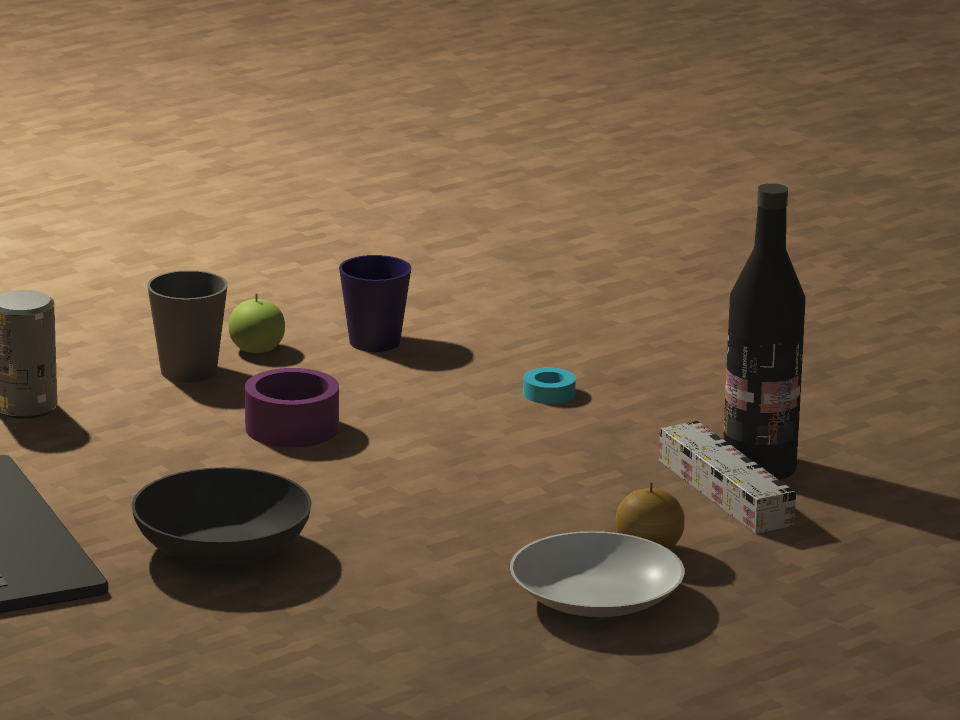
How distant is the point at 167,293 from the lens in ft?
12.902

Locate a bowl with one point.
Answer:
(597, 573)

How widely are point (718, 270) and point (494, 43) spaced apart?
903 millimetres

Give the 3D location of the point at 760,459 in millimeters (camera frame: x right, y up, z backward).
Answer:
(283, -100, -3684)

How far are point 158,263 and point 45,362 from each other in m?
0.463

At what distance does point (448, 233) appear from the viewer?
4.344 meters

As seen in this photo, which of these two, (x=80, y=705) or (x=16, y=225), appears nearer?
(x=80, y=705)

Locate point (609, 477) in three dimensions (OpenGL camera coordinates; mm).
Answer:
(131, -119, -3697)

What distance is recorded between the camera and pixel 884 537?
3574 mm

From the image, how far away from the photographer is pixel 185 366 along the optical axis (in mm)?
3899

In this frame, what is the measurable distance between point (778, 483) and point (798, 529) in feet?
0.163

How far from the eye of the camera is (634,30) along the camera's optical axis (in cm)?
510.8

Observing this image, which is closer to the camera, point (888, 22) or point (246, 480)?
point (246, 480)

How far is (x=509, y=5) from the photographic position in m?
5.210

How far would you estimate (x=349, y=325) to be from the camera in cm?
399.9

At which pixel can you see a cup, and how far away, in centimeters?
(375, 300), 396.4 centimeters

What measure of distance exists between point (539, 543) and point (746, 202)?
1080mm

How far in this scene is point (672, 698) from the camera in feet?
10.678

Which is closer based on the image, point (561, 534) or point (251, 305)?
point (561, 534)
